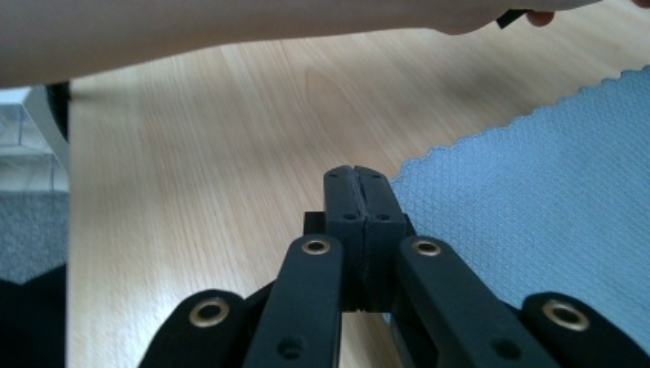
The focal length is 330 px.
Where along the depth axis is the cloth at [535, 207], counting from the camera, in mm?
It's about 130 mm away.

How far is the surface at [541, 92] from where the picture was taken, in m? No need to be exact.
Depth: 0.21 m.

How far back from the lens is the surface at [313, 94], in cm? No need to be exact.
Roughly 20 cm.

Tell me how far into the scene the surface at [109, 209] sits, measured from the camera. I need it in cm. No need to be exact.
Depth: 15 cm.

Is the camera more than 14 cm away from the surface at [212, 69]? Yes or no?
yes

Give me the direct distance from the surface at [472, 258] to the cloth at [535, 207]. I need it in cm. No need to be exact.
~3 cm

